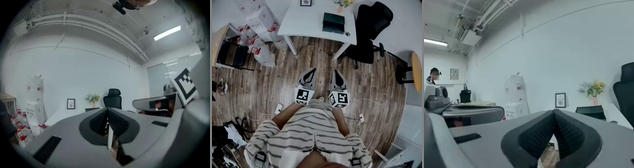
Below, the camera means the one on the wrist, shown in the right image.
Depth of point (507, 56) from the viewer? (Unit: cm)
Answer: About 183.7 centimeters from the camera.
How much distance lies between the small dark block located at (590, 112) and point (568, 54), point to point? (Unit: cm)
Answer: Around 78.0 centimeters.
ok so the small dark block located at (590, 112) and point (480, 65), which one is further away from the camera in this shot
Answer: The farther one is point (480, 65).
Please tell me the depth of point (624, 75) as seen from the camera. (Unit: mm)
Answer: It's about 470 millimeters away.
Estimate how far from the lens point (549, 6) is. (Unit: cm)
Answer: Close to 109.5 centimeters.
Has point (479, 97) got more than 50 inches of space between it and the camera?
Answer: yes
